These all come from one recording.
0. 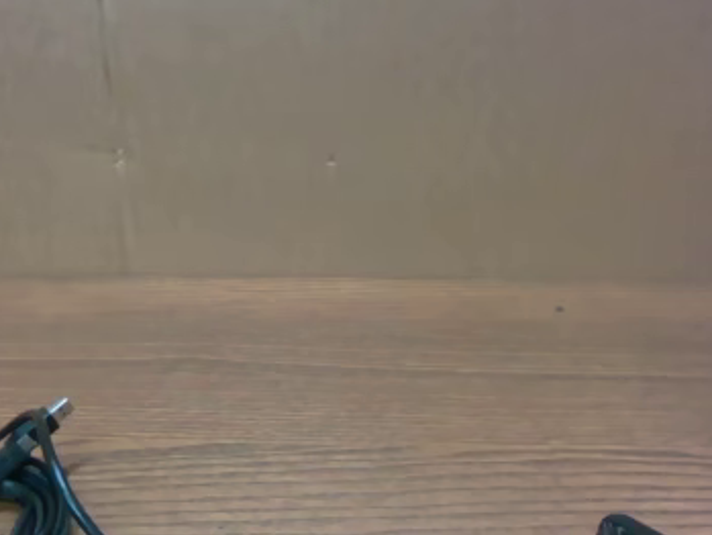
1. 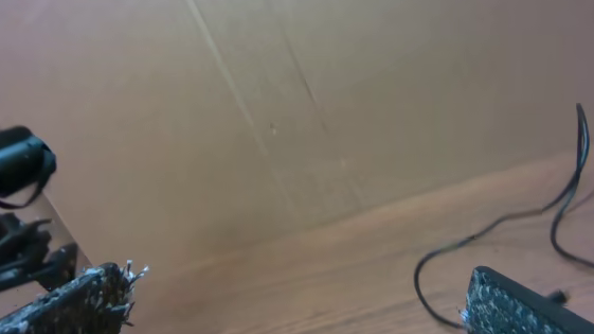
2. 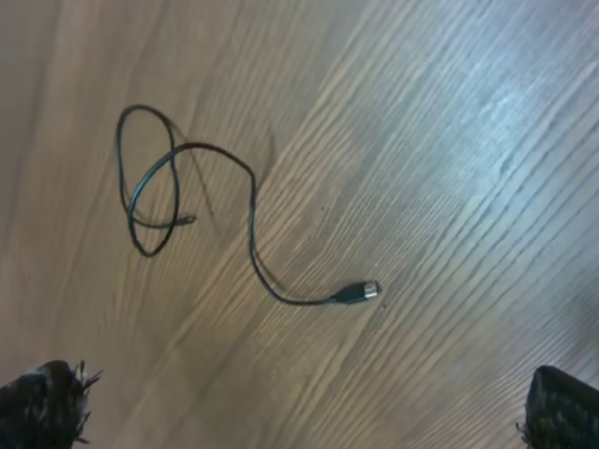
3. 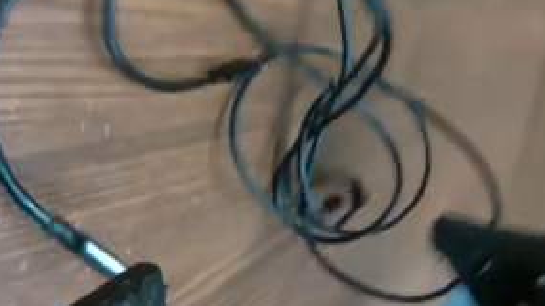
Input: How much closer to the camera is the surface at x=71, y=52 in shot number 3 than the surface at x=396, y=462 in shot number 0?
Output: 14.0cm
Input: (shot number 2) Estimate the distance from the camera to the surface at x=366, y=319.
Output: Roughly 44.1cm
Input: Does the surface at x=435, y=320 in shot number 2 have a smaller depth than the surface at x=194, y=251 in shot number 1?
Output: Yes
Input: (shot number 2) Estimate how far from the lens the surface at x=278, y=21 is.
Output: Roughly 41.4cm
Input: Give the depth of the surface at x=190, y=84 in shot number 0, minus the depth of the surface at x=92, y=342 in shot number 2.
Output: -15.6cm
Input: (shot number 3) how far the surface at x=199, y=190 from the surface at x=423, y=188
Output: Roughly 35.2cm
